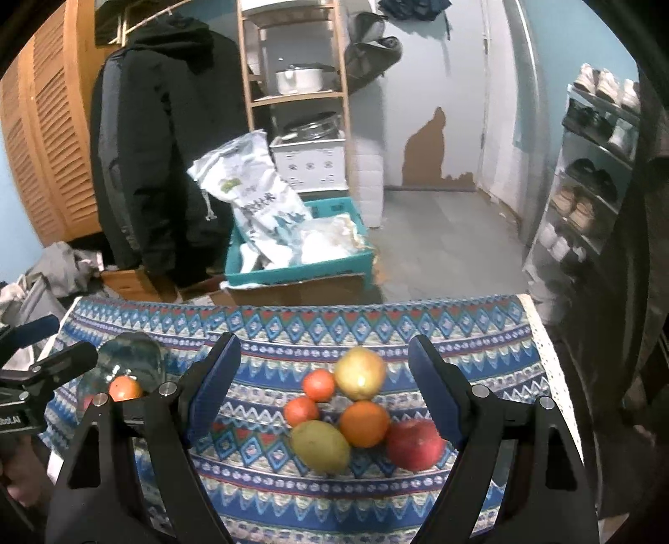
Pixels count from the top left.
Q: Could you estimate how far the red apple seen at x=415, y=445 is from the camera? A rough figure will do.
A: 9 inches
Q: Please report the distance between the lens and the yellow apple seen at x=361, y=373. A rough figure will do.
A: 12 inches
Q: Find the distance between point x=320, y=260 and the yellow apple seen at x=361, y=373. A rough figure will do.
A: 13 inches
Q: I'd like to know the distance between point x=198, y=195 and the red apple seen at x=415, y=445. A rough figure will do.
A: 29 inches
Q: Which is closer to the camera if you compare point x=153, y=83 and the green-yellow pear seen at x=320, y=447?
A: the green-yellow pear seen at x=320, y=447
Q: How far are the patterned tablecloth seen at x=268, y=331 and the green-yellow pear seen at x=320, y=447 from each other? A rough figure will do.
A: 9 inches
